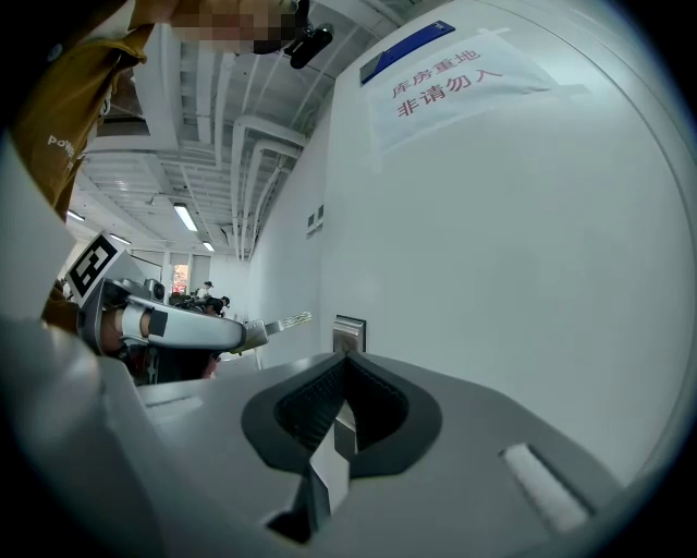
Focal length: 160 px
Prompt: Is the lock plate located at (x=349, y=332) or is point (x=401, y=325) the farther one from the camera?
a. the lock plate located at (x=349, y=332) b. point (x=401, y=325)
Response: a. the lock plate located at (x=349, y=332)

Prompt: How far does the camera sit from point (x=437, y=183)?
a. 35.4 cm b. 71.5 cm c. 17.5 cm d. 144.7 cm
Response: c. 17.5 cm

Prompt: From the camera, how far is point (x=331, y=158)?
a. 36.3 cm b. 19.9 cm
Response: a. 36.3 cm

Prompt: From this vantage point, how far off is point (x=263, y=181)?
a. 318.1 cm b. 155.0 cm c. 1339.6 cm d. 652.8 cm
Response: b. 155.0 cm

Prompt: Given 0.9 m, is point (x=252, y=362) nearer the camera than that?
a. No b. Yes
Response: a. No

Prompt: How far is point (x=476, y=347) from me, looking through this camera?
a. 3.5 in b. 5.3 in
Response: b. 5.3 in

